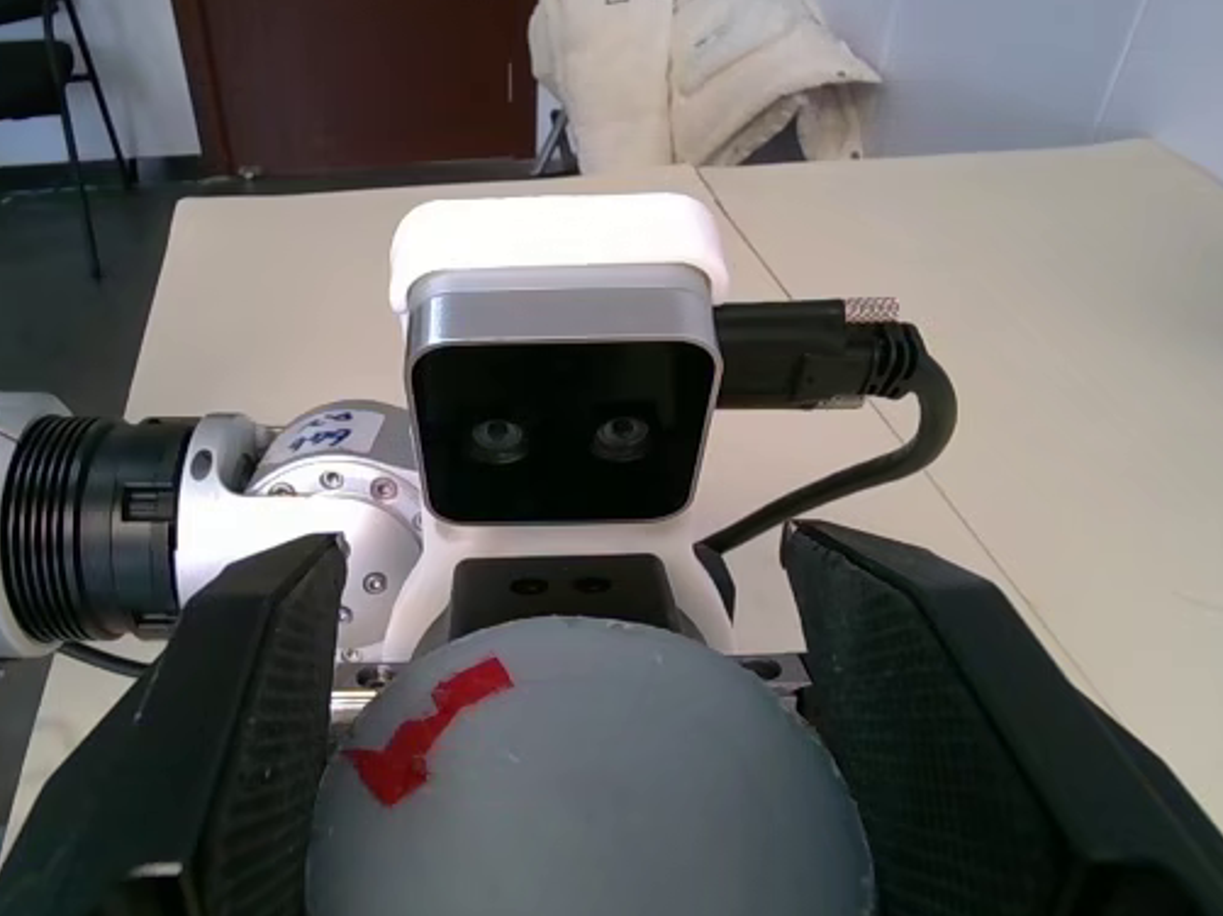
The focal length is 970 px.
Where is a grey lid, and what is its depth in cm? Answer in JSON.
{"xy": [624, 863], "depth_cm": 7.4}
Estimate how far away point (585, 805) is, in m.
0.078
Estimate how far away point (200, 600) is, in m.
0.080
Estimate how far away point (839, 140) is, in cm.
113.4
